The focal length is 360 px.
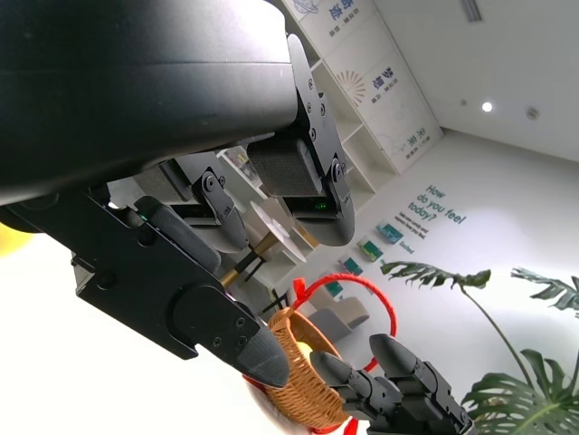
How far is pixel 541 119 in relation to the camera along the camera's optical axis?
2849 mm

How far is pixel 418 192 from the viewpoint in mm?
3805

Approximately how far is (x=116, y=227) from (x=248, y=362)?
0.06 meters

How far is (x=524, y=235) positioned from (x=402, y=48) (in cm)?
212.4

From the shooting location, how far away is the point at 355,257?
3794 millimetres

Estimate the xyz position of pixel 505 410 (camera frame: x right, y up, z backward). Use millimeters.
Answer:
(892, -814, -1501)

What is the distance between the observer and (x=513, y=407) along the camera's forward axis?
58.76 inches

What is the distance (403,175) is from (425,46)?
1.37 m

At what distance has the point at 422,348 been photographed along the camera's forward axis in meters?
2.77

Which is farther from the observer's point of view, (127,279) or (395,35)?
(395,35)

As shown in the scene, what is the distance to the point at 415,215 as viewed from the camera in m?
3.65

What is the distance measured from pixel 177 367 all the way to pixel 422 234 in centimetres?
334.1

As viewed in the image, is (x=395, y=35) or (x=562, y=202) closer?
(x=562, y=202)

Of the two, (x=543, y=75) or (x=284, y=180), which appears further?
(x=543, y=75)

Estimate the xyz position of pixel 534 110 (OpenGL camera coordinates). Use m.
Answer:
(1.914, 0.857, -2.833)

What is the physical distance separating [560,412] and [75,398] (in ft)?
5.75

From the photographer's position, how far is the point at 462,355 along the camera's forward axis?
2559 mm

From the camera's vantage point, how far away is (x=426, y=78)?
3.65 m

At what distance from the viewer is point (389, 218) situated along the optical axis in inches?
151.03

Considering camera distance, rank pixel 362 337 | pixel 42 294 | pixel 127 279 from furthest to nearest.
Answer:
pixel 362 337 → pixel 42 294 → pixel 127 279

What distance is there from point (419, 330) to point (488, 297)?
1.896ft

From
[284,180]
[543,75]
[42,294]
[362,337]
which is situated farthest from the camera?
[362,337]

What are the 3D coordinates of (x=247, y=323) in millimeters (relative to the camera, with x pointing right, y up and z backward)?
(-14, -31, -104)
